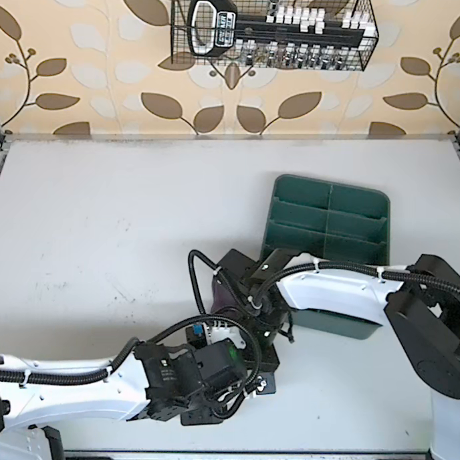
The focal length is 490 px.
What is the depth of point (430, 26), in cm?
102.6
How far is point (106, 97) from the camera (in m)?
1.17
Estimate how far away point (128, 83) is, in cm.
113.9
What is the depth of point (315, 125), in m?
1.23
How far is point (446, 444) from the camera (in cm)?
61.7
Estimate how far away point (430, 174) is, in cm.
116.5
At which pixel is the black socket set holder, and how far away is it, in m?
(289, 37), 0.846 m
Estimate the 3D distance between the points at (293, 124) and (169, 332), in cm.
70.3
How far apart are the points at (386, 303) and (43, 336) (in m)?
0.53
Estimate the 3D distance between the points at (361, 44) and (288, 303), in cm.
47.8
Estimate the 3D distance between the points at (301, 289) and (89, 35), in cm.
71.4
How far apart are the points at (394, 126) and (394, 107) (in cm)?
6.4
